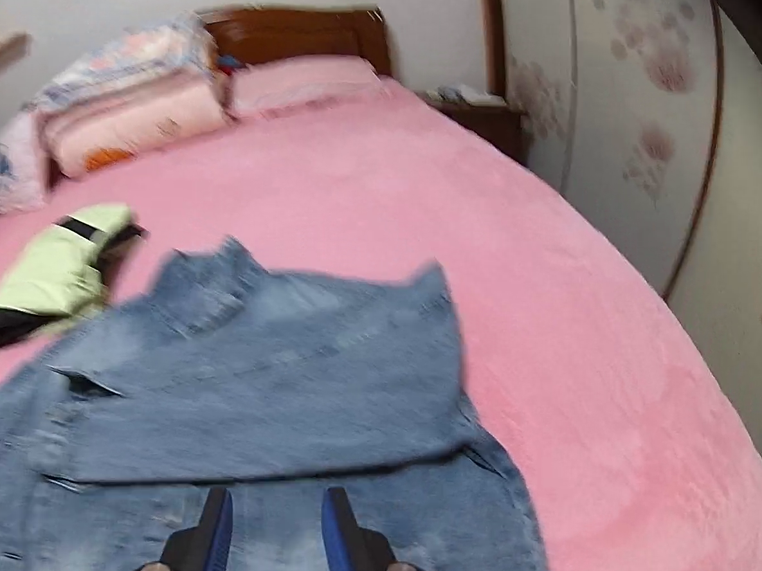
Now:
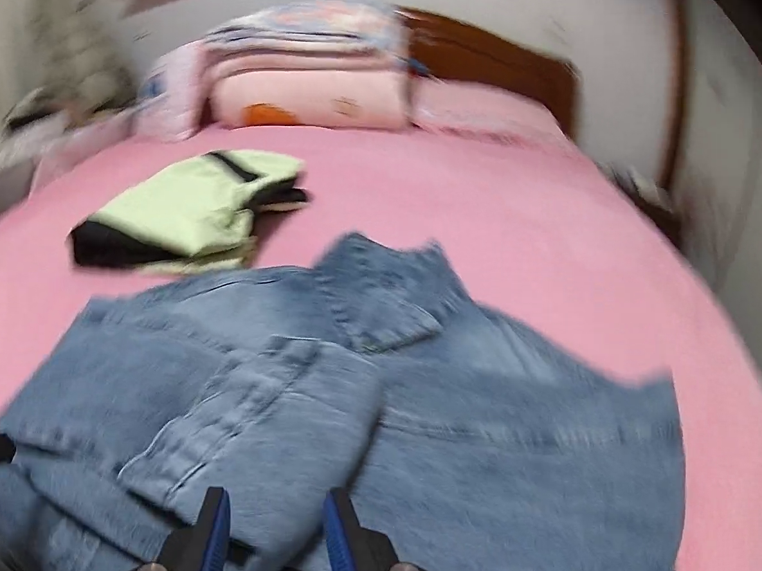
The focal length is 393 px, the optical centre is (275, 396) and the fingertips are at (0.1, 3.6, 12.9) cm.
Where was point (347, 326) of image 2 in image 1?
[175, 325]
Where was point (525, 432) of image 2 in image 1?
[308, 350]
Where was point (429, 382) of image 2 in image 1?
[234, 341]
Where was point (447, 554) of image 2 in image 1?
[253, 443]
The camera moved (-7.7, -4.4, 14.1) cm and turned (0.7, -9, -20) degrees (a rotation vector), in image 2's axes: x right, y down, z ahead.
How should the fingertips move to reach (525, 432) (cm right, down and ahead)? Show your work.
Match in image 1: (308, 350)
Lens distortion: too large to triangulate
Estimated depth ~ 24.9 cm
Right of the camera ~ 18.6 cm
Down from the camera ~ 2.7 cm
From the fingertips = (right, down, depth) - fingertips = (18.6, 2.7, 24.9) - (0.1, 3.6, 12.9) = (18.5, -0.9, 12.0) cm
Between the fingers? no
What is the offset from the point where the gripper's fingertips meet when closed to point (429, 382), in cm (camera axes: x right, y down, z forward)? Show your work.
Match in image 1: (234, 341)
Lens distortion: too large to triangulate
Estimated depth ~ 28.8 cm
Right of the camera ~ 11.9 cm
Down from the camera ~ -1.1 cm
From the fingertips = (right, down, depth) - fingertips = (11.9, -1.1, 28.8) - (0.1, 3.6, 12.9) = (11.8, -4.7, 15.9) cm
Between the fingers? no
